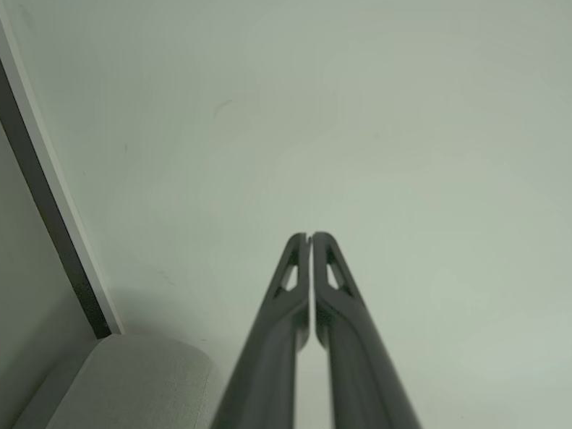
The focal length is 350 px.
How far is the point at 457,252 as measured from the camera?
67.7 cm

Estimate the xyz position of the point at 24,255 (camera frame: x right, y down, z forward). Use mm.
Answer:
(-466, 72, 637)

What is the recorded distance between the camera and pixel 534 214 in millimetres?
623

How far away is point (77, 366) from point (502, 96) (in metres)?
0.851

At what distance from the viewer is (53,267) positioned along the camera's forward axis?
0.710m

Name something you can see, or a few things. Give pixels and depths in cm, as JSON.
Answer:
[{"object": "seat", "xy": [128, 402], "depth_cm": 57.5}]

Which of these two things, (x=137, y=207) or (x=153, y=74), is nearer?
(x=153, y=74)

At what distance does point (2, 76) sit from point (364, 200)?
1.994 ft

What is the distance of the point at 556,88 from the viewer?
1.671 ft

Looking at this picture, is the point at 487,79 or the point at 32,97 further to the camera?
the point at 32,97

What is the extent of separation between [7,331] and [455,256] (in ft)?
2.697

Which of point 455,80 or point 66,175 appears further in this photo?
point 66,175

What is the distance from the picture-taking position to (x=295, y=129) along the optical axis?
1.861ft

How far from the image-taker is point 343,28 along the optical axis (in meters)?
0.488

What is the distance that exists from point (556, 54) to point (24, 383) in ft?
3.389

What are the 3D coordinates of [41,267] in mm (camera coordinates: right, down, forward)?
(-464, 101, 681)

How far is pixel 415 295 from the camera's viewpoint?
742mm

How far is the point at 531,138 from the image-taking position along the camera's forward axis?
552 millimetres
